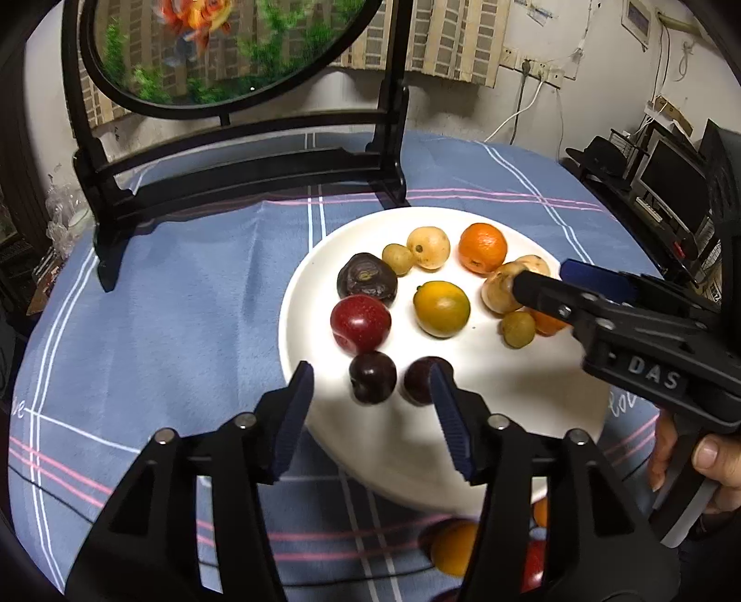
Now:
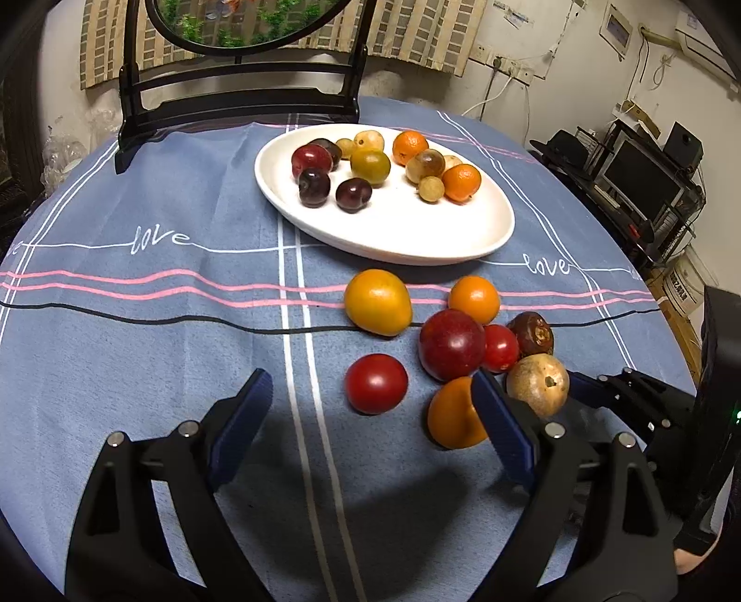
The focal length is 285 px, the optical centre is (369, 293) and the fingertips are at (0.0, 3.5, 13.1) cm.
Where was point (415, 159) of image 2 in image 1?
[497, 285]
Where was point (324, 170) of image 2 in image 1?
[383, 347]
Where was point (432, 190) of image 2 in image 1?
[521, 334]
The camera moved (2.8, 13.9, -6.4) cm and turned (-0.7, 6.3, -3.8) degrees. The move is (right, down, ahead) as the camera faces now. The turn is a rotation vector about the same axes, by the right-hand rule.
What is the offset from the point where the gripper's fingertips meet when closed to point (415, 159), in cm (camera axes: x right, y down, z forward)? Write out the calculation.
Same point in image 1: (497, 285)
Lens distortion: too large to triangulate
Depth by eye ≈ 27.0 cm
Right of the camera ≈ 4.7 cm
Down from the camera ≈ -13.9 cm
From the fingertips = (right, down, depth) - fingertips = (4.7, -13.9, 27.0) - (0.0, 3.5, 13.1) = (4.7, -17.4, 13.9) cm
Between the fingers? no
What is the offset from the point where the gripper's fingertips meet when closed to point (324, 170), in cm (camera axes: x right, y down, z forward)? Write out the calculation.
Same point in image 1: (383, 347)
Lens distortion: small
Corrected for the turn = (383, 347) rotated by (0.7, -6.3, 3.8) degrees = (348, 343)
Shift in y = 343 - 170 = 173 px
Pixels from centre = 343 - 293 = 50 px
Depth = (focal length · move down - pixels from centre · move ahead) / shift = (285 · 13.9 - 50 · (-6.4)) / 173 = (3961.5 - (-320)) / 173 = 4281.5 / 173 = 24.7 cm
Right of the camera ≈ -4.2 cm
Down from the camera ≈ -11.6 cm
From the fingertips = (right, down, depth) - fingertips = (-4.2, -11.6, 24.7) - (0.0, 3.5, 13.1) = (-4.2, -15.1, 11.6) cm
Between the fingers? no
